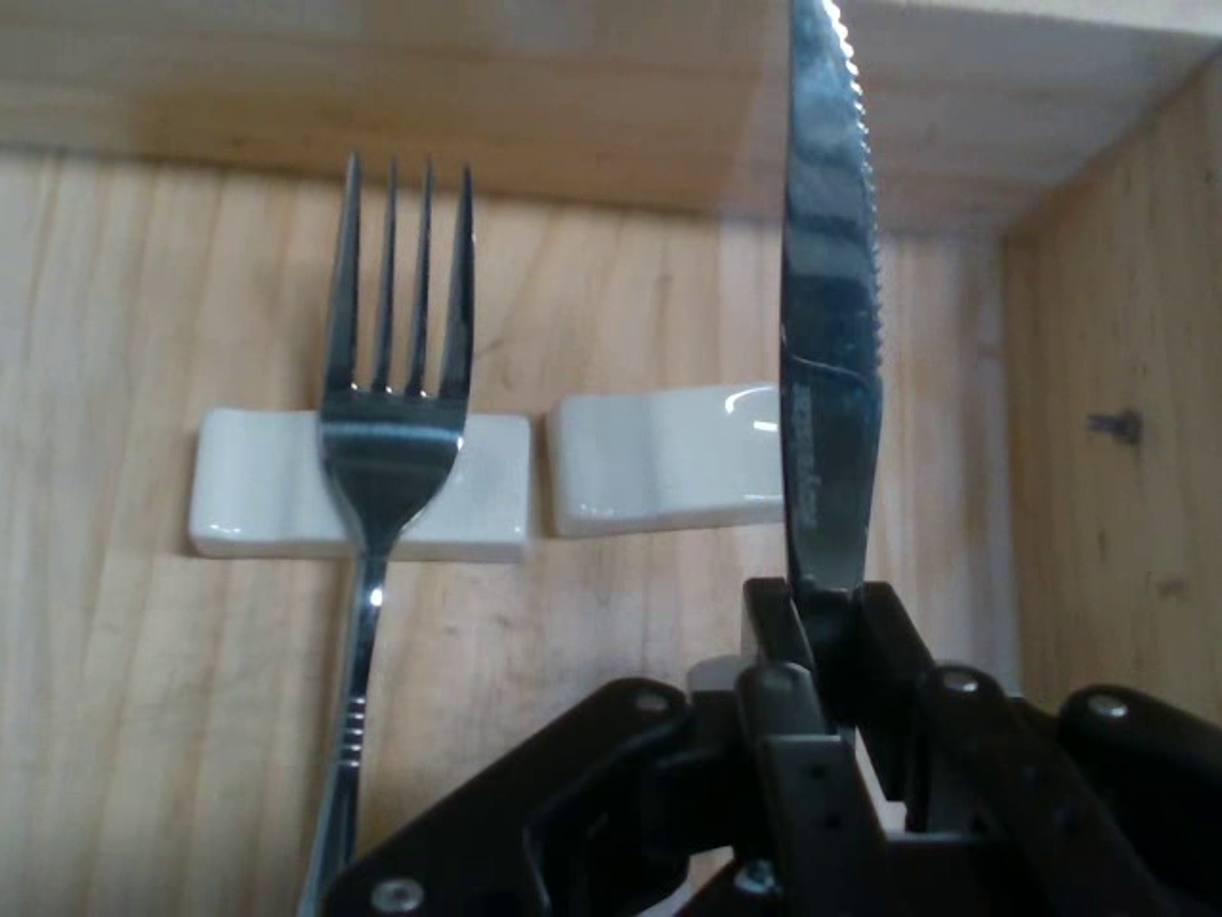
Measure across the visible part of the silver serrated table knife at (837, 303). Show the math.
True size ≈ 1.4 cm
Endpoints: (781, 303), (877, 303)
Size in the image = 877 - 781 = 96 px
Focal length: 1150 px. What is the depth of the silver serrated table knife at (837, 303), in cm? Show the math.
Depth = focal length × true size / size in the image = 1150 × 1.4 / 96 = 16.8 cm
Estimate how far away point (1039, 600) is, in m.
0.282
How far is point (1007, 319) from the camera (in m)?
0.309
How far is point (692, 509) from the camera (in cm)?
27.2
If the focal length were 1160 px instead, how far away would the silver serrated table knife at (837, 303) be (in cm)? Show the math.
Depth = focal length × true size / size in the image = 1160 × 1.4 / 96 = 16.9 cm
